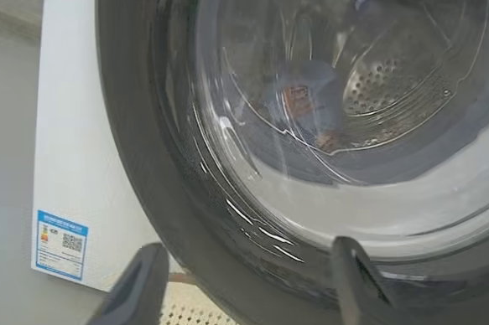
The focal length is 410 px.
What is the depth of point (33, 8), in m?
1.02
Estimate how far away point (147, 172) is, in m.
0.40
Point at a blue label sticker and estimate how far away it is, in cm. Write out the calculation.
Location: (59, 234)
Edge pixels: (36, 242), (85, 249)
Size in the image = √((85 − 36)² + (249 − 242)²) = 49 px
Real size ≈ 6.6 cm
Depth = focal length × real size ÷ size in the image = 410 × 6.6 ÷ 49 = 55.2 cm
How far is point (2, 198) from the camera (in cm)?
65.7
